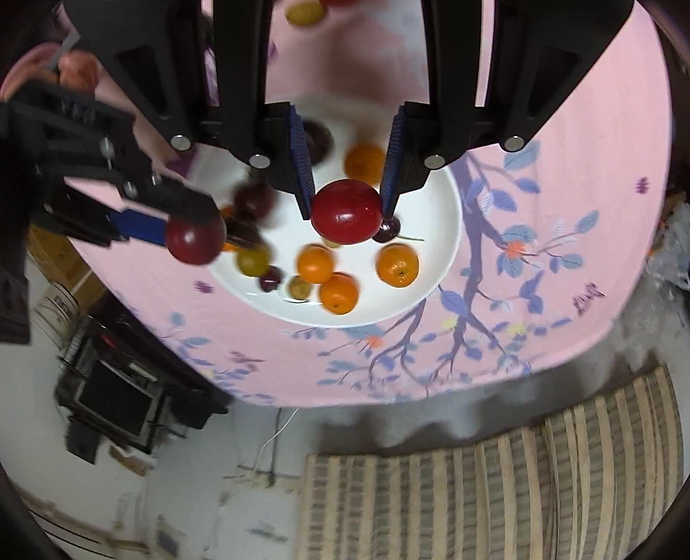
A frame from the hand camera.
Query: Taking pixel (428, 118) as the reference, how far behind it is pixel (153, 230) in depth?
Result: ~69 mm
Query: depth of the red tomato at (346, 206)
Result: ~116 mm
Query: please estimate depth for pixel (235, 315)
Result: ~371 mm
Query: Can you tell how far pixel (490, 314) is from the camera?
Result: ~325 mm
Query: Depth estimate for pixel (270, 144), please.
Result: ~71 mm
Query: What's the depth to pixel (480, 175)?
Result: ~210 mm
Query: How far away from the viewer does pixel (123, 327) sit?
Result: ~720 mm
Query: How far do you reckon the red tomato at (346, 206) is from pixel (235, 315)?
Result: ~319 mm
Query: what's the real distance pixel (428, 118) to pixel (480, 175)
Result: ~184 mm
